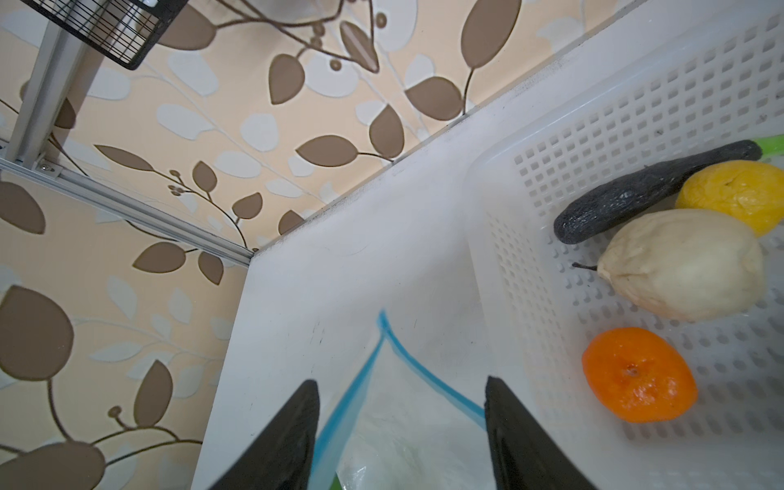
(1) Nudging the lemon sideways with fingers on its right side in the camera's view: away from the gripper or toward the gripper?
(1) away from the gripper
(2) toward the gripper
Solution: 2
(2) Scanning the image from right to left, would you reach the lemon after or before the gripper?
(1) before
(2) after
Solution: 1
(3) If arms enter from the left and right edges of the photo and the nearer arm always does the grasp, should the right arm take the white basket at pixel column 698, row 97?
(1) yes
(2) no
Solution: 1
